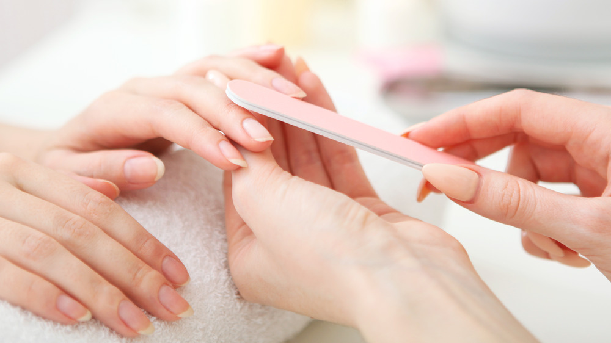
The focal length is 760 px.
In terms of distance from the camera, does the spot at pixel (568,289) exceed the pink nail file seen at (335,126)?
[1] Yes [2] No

[1] Yes

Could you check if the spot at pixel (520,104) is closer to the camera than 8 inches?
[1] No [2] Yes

[1] No

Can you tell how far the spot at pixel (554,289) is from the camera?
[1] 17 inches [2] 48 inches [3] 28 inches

[1] 17 inches

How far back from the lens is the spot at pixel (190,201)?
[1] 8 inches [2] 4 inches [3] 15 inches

[3] 15 inches

